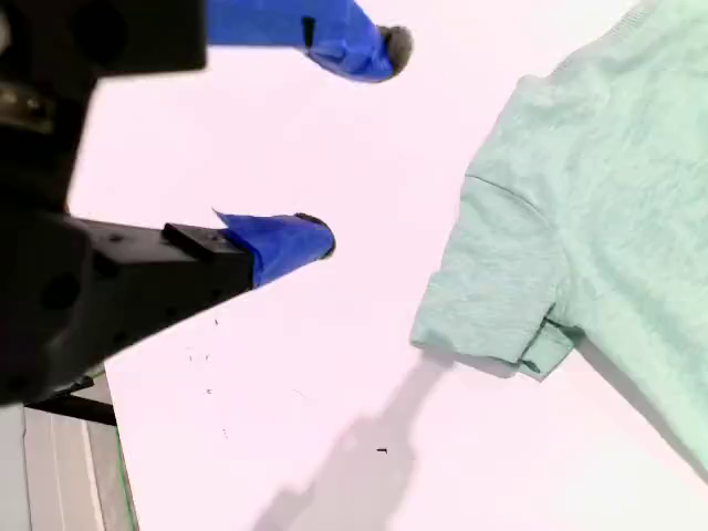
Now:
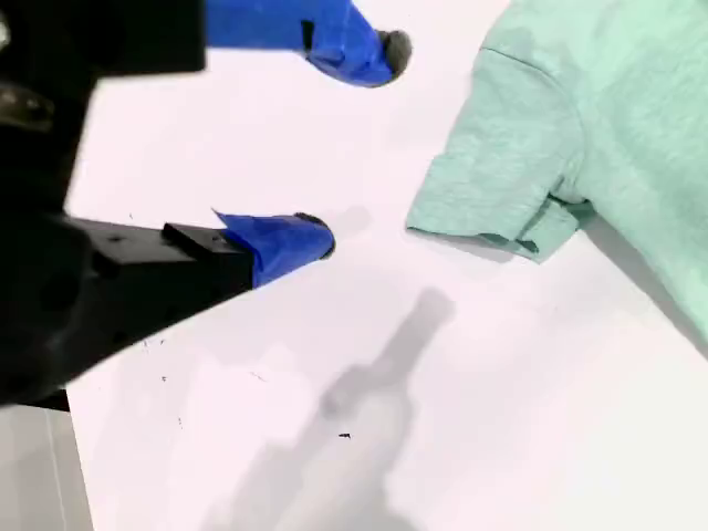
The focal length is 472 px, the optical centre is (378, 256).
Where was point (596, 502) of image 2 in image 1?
[620, 487]
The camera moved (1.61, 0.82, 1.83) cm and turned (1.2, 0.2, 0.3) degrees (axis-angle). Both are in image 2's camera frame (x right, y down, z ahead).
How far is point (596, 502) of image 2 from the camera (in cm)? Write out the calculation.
Match in image 1: (620, 487)
Lens distortion: too large to triangulate
Estimated depth ~ 13.3 cm
